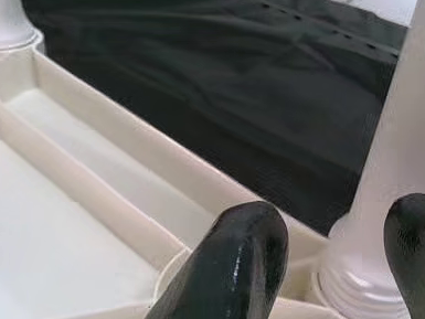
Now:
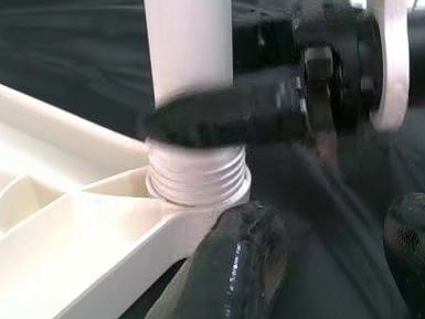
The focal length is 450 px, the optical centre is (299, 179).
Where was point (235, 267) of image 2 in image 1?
on the gripper
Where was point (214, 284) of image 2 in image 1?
on the gripper
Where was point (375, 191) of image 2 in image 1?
out of view
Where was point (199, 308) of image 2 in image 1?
on the gripper
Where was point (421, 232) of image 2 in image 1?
on the gripper
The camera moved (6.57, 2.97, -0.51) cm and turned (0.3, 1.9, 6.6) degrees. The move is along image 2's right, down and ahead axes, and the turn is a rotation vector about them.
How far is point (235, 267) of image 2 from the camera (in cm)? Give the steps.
Match in image 1: it moves with the camera, so can't triangulate
Estimated depth ≈ 6.9 cm
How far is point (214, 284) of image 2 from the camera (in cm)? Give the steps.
Match in image 1: it moves with the camera, so can't triangulate
Estimated depth ≈ 6.5 cm
